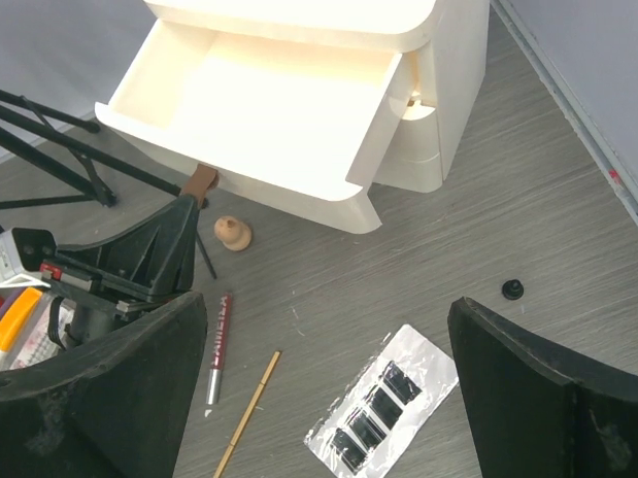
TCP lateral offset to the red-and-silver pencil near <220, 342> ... left 13.3 centimeters
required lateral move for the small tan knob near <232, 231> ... left
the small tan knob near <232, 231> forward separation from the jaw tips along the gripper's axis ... 28.1 centimeters
